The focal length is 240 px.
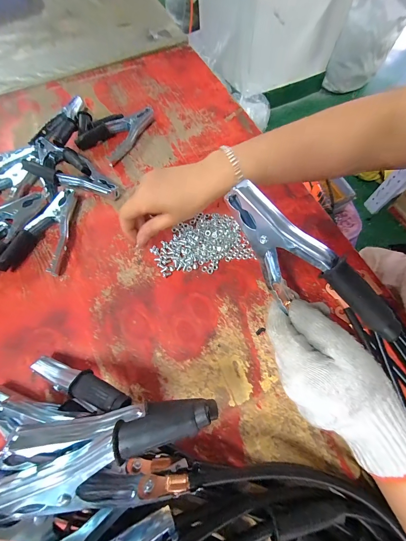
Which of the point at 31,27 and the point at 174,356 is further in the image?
the point at 31,27

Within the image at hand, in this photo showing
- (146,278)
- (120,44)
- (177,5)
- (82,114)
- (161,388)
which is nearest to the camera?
(161,388)

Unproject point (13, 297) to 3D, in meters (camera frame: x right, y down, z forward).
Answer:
(-0.252, 0.035, 0.313)

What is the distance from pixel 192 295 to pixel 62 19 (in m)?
0.853

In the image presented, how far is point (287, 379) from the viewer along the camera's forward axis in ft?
0.626

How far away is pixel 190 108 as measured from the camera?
46.3 cm

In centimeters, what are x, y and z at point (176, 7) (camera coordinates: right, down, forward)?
(-21.0, -210.8, 189.3)

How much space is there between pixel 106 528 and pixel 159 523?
4.1 centimetres

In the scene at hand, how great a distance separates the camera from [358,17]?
1.401 metres

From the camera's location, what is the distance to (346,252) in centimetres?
32.6

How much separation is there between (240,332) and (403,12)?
2103 mm

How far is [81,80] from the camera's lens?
0.522 meters

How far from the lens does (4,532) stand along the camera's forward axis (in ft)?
0.513

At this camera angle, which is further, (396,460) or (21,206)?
(21,206)

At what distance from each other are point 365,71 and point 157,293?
2214mm

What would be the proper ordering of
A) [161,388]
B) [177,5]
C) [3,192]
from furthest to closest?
[177,5] → [3,192] → [161,388]

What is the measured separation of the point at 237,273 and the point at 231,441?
189mm

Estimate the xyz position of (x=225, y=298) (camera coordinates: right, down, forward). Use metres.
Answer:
(0.029, 0.037, 0.307)

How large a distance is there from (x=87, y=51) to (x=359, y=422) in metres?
0.828

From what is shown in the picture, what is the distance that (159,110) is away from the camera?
46.5 centimetres

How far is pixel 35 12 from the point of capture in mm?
638

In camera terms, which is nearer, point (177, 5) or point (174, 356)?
point (174, 356)

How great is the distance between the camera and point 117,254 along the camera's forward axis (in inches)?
13.28
